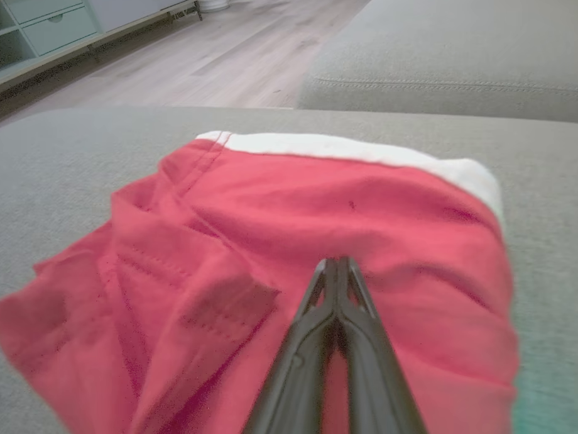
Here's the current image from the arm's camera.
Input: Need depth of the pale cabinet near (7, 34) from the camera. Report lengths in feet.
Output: ~5.7 ft
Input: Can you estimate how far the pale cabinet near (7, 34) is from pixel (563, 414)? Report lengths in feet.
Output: ~7.9 ft
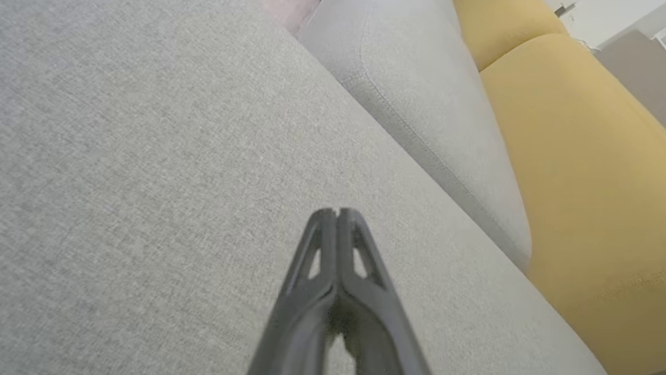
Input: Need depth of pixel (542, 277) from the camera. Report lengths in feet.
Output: ~2.9 ft
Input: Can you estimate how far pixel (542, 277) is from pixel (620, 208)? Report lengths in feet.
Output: ~0.7 ft
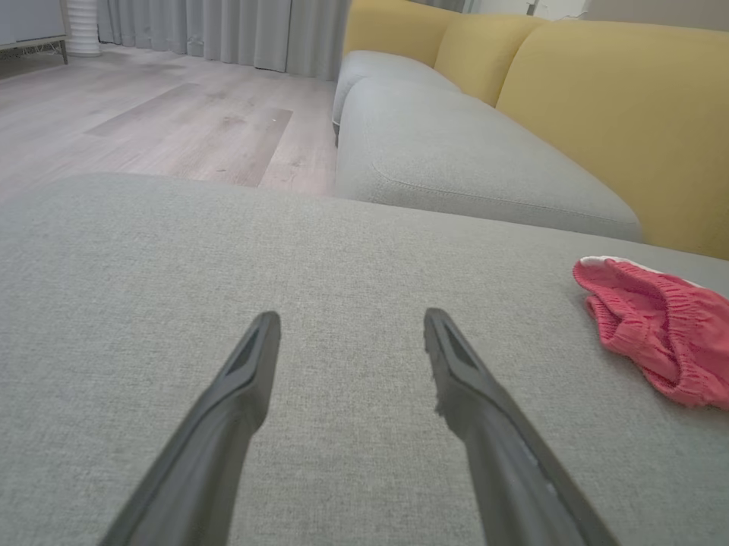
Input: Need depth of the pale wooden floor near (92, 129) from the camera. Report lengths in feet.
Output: ~4.8 ft
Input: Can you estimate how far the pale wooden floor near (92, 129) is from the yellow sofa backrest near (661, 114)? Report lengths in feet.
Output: ~6.2 ft
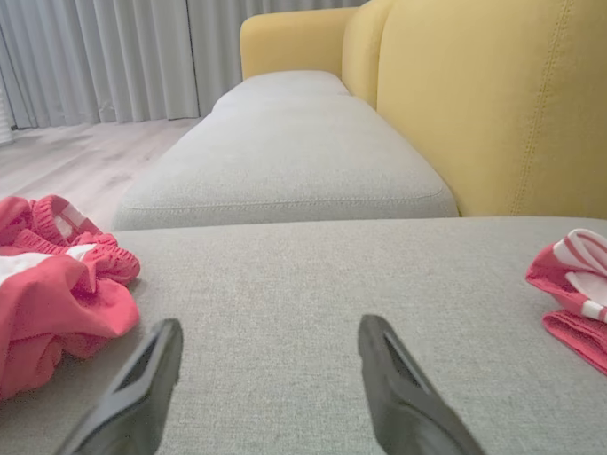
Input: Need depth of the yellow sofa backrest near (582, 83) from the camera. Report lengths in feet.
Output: ~1.8 ft
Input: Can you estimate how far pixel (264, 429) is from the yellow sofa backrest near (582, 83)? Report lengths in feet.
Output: ~1.8 ft
